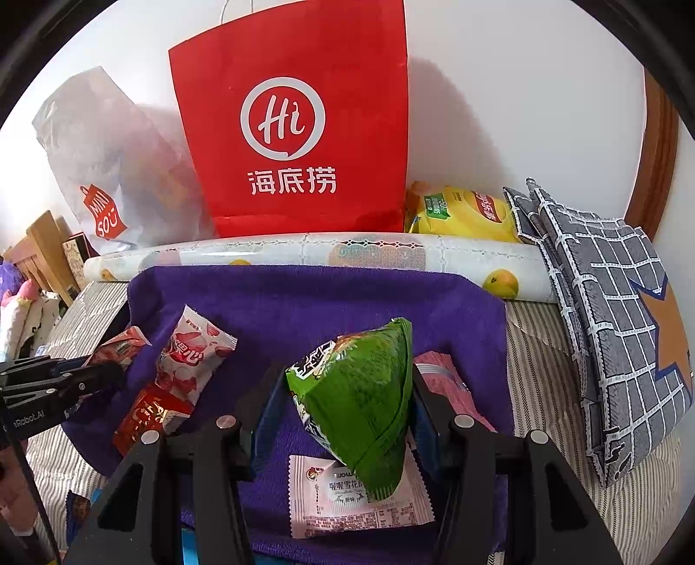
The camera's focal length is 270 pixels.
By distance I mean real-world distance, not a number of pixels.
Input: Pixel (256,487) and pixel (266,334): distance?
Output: I get 123 millimetres.
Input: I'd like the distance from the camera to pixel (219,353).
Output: Pixel (219,353) sits about 189 millimetres away.
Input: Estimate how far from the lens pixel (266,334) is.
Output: Depth: 216 millimetres.
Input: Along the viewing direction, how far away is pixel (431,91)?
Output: I'd say 244 millimetres.
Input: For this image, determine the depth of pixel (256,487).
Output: That's 131 millimetres.
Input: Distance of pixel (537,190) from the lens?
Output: Approximately 201 millimetres.
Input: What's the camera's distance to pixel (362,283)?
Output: About 224 millimetres.
